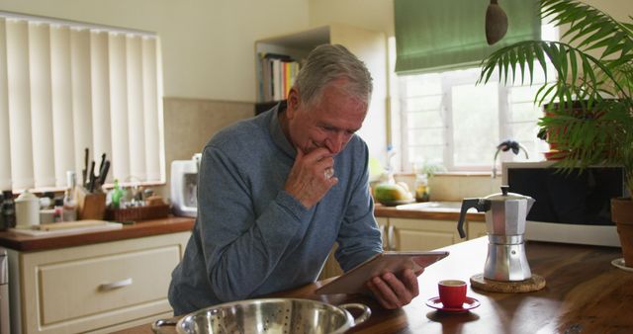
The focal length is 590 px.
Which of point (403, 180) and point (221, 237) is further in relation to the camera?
point (403, 180)

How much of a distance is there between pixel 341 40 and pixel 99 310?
2100 mm

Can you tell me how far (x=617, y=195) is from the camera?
6.42ft

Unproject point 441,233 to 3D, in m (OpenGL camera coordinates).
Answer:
(0.63, -0.34, -3.00)

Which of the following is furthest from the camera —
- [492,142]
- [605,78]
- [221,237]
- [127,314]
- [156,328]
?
[492,142]

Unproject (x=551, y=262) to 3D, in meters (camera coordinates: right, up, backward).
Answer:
(0.68, -0.28, -1.72)

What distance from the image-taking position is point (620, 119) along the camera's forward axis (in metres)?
1.57

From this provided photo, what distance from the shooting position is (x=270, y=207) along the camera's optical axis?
1250 mm

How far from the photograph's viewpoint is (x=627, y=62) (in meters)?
1.66

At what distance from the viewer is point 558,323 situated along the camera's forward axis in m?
1.10

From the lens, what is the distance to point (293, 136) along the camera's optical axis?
1.42 meters

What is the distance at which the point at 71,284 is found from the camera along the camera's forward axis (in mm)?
2611

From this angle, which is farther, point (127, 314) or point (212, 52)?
point (212, 52)

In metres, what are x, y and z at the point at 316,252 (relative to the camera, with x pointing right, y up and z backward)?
(0.00, -0.21, -1.48)

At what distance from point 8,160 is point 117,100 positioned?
0.69m

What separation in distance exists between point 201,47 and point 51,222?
1.48m

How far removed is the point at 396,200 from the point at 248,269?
2.30m

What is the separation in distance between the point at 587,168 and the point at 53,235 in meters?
2.16

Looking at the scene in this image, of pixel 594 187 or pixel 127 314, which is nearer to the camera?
pixel 594 187

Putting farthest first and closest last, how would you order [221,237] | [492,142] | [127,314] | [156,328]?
[492,142] → [127,314] → [221,237] → [156,328]

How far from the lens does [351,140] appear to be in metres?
1.61

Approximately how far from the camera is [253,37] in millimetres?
4125

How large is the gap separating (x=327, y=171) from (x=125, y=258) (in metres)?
1.79
